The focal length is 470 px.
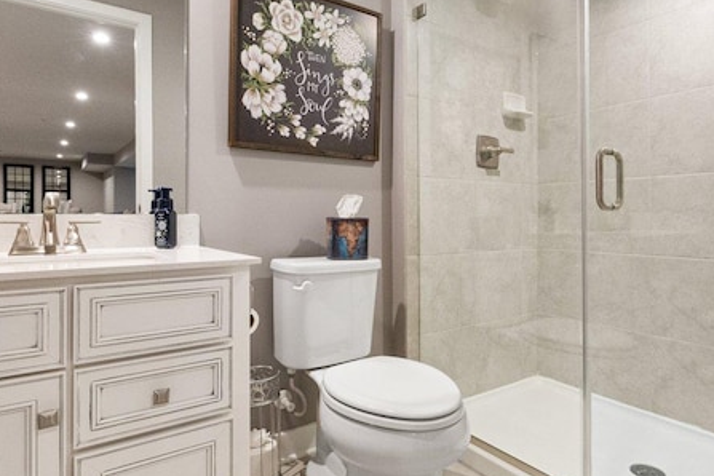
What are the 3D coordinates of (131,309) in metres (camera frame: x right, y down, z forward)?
(-0.47, 0.15, 1.05)

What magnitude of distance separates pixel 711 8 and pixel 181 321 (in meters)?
2.13

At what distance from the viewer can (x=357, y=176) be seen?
6.48 ft

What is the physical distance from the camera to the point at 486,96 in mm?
2095

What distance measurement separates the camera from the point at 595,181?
1617 millimetres

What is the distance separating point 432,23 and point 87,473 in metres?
1.94

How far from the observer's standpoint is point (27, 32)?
4.63ft

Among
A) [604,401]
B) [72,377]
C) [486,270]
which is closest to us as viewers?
[72,377]

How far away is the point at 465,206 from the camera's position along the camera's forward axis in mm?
2101

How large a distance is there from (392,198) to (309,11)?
0.81 m

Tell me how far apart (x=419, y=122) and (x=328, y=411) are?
125 cm

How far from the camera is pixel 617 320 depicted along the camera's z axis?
1873 millimetres

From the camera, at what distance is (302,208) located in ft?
6.09

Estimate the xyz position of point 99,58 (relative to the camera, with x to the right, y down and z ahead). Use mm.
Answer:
(-780, -553, 1506)

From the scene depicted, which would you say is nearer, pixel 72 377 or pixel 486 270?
pixel 72 377

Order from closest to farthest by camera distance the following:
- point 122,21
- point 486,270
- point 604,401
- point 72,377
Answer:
1. point 72,377
2. point 122,21
3. point 604,401
4. point 486,270

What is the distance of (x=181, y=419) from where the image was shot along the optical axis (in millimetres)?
1125

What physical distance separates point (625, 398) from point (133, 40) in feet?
7.50

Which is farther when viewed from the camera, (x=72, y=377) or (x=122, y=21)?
(x=122, y=21)

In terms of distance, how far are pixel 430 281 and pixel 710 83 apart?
4.41 ft

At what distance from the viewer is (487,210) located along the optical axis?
2.14 meters

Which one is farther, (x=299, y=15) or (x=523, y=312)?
(x=523, y=312)

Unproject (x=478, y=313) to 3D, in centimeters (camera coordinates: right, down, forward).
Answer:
(57, 35, 216)
